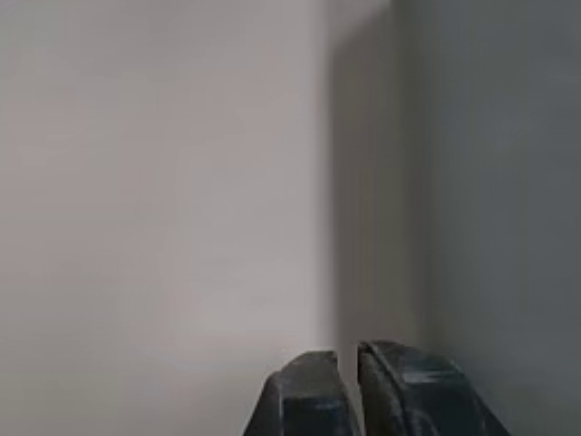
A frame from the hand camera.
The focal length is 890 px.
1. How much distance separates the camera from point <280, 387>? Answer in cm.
8.5 centimetres
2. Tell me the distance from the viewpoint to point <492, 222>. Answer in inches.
4.3 inches
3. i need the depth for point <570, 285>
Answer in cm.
10.3 centimetres
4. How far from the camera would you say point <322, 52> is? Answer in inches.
7.6 inches
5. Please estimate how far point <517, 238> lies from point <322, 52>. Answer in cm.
9.6 centimetres
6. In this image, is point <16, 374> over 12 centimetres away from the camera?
yes
